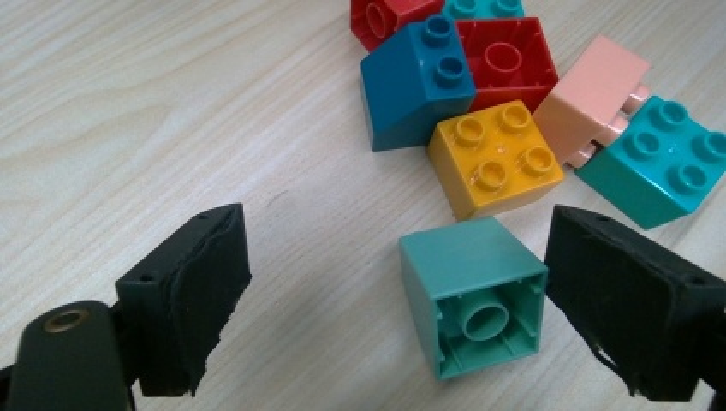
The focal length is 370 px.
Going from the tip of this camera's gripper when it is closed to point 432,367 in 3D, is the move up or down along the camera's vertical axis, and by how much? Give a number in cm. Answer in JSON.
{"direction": "down", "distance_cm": 4.0}

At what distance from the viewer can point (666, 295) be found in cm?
5.9

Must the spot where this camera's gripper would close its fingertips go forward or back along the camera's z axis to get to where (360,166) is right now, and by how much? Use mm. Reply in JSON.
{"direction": "forward", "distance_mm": 24}

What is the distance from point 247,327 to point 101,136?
94 millimetres

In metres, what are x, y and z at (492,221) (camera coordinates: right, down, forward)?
(0.038, 0.005, 0.109)

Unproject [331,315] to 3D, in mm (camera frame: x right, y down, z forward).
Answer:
(-10, 35, 119)

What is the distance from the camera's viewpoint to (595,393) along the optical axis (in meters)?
0.113

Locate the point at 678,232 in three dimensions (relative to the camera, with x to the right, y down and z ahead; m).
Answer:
(0.113, 0.009, 0.131)

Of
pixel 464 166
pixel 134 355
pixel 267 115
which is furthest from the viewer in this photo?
pixel 267 115

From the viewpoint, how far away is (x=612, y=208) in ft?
0.439

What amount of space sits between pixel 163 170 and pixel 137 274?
0.274 ft

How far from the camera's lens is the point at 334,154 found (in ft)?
0.458

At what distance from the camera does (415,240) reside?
98mm

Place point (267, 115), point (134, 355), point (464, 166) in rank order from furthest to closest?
point (267, 115), point (464, 166), point (134, 355)

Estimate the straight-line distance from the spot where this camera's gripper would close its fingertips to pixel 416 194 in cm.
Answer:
2.6

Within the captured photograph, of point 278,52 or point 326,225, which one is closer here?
point 326,225

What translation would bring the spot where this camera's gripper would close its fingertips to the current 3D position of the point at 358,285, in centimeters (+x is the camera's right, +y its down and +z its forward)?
(-1.1, 1.9, 1.0)

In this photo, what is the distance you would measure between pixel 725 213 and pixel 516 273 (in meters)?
0.110

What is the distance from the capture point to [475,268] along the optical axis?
0.086 m

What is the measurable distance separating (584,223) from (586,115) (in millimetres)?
50

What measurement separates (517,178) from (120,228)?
0.441 ft

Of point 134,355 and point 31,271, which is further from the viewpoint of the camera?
point 31,271

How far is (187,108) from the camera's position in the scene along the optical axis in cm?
14.5

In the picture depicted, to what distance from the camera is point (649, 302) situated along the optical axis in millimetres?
62

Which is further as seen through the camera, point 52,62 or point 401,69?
point 52,62

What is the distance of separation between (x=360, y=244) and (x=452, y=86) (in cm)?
5.9

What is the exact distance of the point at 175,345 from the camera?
0.064 metres
